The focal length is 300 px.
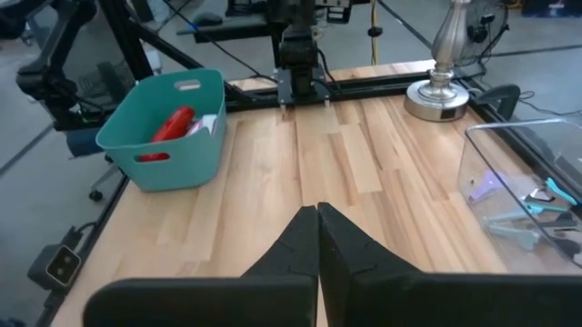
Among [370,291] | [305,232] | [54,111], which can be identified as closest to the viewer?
[370,291]

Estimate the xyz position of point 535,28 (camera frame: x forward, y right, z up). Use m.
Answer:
(3.149, 2.661, 1.470)

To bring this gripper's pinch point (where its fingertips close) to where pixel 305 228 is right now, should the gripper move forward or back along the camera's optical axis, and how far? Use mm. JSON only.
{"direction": "back", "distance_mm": 28}

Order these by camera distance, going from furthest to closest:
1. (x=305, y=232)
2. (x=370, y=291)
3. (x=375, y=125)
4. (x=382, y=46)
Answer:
(x=382, y=46) → (x=375, y=125) → (x=305, y=232) → (x=370, y=291)

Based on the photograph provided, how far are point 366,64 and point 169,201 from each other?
2.68 metres

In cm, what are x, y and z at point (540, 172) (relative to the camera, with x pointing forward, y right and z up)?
(46.8, 40.5, -1.2)

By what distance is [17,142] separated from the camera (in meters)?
2.49

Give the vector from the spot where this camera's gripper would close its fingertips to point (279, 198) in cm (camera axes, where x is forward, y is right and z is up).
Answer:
(38.8, -2.6, -3.8)

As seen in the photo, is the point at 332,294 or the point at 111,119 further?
the point at 111,119

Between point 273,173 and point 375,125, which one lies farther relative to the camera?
point 375,125

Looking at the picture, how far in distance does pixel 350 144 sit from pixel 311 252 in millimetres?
536

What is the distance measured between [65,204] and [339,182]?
1.99m

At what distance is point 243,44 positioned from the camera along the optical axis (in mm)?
3212

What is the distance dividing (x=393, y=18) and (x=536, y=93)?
219.4cm

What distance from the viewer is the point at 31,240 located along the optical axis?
1.64 m

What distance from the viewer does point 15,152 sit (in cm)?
237.7

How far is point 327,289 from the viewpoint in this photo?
8.5 centimetres

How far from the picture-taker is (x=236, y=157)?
59.5 cm

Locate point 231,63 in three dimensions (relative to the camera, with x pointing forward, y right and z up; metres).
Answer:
(2.920, -0.570, 1.010)

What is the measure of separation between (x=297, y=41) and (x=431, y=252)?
1.606 feet

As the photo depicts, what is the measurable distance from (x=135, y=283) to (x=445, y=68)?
68.1 centimetres

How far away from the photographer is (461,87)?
64.4 centimetres

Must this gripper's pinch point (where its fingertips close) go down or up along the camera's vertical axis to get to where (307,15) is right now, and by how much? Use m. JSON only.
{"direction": "up", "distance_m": 0.231}

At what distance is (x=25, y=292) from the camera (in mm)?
1396

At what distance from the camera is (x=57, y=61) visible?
0.69 metres

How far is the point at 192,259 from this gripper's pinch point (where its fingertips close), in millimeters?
370

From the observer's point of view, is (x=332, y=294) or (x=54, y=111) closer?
(x=332, y=294)
